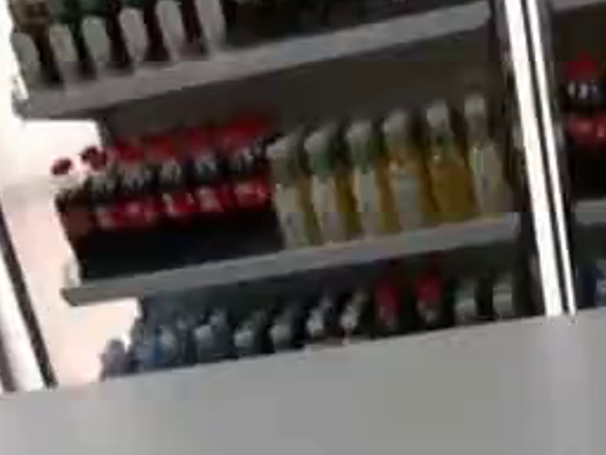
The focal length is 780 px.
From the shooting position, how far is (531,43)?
117.1cm

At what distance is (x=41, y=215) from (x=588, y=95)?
1.57 m

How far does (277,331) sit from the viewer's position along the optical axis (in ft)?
4.93

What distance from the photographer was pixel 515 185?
1331mm

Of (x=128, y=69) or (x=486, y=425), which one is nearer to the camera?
(x=486, y=425)

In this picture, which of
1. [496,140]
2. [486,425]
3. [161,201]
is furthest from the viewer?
[161,201]

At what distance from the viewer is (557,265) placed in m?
1.23

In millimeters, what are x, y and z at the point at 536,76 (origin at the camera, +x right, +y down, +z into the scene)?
(353, -226, 1174)

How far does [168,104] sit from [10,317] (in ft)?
3.14

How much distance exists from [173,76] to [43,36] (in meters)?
0.28

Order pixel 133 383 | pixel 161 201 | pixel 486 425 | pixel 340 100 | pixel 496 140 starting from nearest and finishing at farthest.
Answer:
pixel 486 425 < pixel 133 383 < pixel 496 140 < pixel 161 201 < pixel 340 100

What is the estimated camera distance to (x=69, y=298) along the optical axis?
1586 mm

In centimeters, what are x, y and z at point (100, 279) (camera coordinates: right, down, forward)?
(-38.3, 10.4, 155.1)

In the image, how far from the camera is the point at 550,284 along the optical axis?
4.044ft

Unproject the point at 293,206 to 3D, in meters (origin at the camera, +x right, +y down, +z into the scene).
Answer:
(-0.013, -0.035, 1.447)

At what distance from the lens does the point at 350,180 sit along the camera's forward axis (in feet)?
4.70

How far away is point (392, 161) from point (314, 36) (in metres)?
0.25

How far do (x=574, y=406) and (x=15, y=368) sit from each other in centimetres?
220.8

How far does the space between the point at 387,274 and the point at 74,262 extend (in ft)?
2.06

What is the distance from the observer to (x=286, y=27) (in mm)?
1465

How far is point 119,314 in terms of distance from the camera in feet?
7.53

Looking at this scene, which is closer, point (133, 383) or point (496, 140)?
point (133, 383)

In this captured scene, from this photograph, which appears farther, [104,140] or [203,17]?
[104,140]
